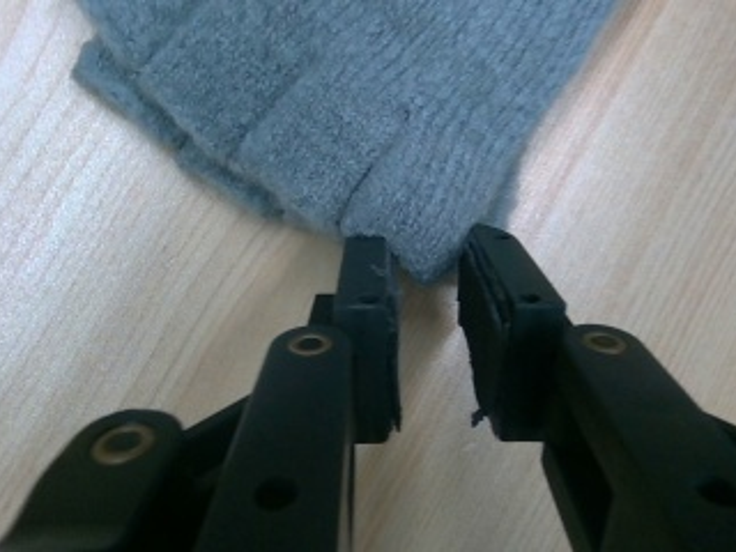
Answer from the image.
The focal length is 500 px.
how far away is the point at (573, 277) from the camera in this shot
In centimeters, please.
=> I'd estimate 12.0 cm.
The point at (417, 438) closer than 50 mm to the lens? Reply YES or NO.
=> NO
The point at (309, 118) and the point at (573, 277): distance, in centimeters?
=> ~7.2 cm
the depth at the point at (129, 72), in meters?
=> About 0.103 m from the camera.
